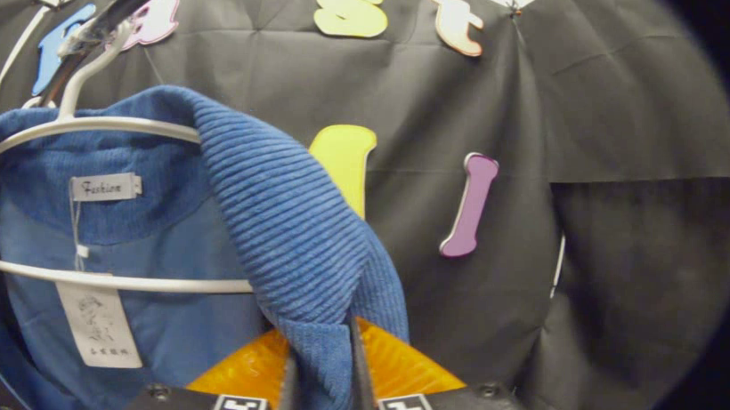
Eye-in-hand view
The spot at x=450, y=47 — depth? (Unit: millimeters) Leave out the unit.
653
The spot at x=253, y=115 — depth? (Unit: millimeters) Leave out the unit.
514
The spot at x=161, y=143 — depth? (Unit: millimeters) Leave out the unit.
120
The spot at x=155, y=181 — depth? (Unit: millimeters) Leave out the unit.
124
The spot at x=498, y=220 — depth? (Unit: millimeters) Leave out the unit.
708
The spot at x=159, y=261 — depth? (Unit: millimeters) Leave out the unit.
134
